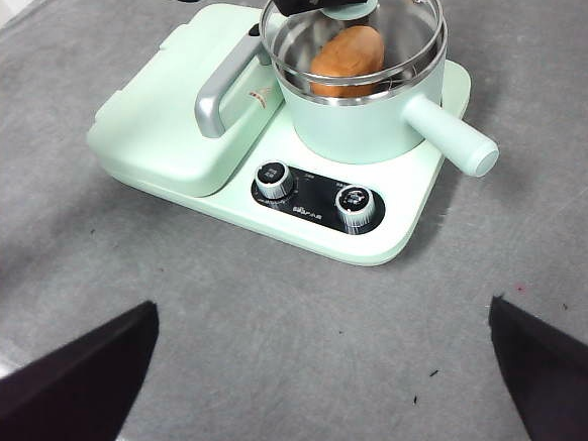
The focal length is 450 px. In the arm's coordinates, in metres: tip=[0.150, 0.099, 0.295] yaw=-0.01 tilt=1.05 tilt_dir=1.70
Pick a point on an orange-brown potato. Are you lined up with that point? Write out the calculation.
Orange-brown potato: at (348, 58)
Spot straight below the gripper: below the image
Offset right in the image ≈ -0.007 m
Offset up in the image ≈ 0.295 m
Image right, in the arm's axes = (cos(yaw), sin(yaw)) = (cos(-0.01), sin(-0.01)) = (1.000, -0.010)
Image up, in the arm's axes = (-sin(yaw), cos(yaw)) = (0.010, 1.000)
Move = offset right × image right + offset up × image up = -0.007 × (1.000, -0.010) + 0.295 × (0.010, 1.000) = (-0.004, 0.295) m
Target = tip + move = (0.150, 0.099) + (-0.004, 0.295) = (0.146, 0.394) m
Length of the move = √((-0.004)² + 0.295²) = 0.295 m
Lined up (within 0.02 m)? 0.295 ≥ 0.02, so no
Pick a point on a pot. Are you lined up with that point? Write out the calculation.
Pot: at (361, 127)
Spot straight below the gripper: below the image
Offset right in the image ≈ -0.003 m
Offset up in the image ≈ 0.242 m
Image right, in the arm's axes = (cos(yaw), sin(yaw)) = (cos(-0.01), sin(-0.01)) = (1.000, -0.010)
Image up, in the arm's axes = (-sin(yaw), cos(yaw)) = (0.010, 1.000)
Move = offset right × image right + offset up × image up = -0.003 × (1.000, -0.010) + 0.242 × (0.010, 1.000) = (-0.001, 0.242) m
Target = tip + move = (0.150, 0.099) + (-0.001, 0.242) = (0.149, 0.341) m
Length of the move = √((-0.001)² + 0.242²) = 0.242 m
Lined up (within 0.02 m)? 0.242 ≥ 0.02, so no
